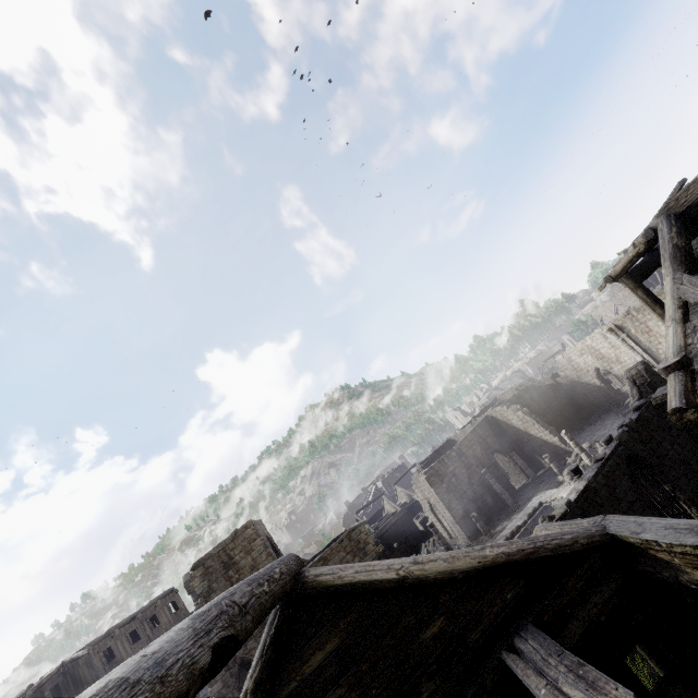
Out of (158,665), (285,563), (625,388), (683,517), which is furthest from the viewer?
(625,388)

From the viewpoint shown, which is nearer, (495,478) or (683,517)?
(683,517)

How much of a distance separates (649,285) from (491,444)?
44.4m

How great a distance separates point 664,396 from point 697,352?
107 cm

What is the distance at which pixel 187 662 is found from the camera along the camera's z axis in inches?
82.7

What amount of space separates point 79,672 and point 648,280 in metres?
82.0

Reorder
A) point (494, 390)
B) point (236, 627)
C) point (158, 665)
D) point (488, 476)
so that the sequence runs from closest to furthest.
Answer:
point (158, 665)
point (236, 627)
point (488, 476)
point (494, 390)

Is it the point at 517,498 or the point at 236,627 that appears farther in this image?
the point at 517,498

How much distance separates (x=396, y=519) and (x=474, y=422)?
17.2 metres

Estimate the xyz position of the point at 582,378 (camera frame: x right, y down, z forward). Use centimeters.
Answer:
(2465, 316, 3678)

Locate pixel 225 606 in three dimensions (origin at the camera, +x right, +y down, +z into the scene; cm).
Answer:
(-103, 214, 290)

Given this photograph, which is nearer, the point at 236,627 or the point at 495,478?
the point at 236,627

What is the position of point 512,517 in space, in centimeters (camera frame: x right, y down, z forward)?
(1361, 1407, 2914)

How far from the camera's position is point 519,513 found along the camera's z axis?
28.8 metres

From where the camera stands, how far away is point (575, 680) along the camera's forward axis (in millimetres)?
3697

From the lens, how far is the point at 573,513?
1346 centimetres

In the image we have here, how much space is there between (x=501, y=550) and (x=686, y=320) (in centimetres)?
661

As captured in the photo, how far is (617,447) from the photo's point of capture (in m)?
15.1

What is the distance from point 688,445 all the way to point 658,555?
15714mm

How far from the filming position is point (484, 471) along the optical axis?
1211 inches

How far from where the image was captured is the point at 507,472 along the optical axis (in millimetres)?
35750

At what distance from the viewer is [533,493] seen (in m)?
30.3

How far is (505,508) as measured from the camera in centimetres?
3222
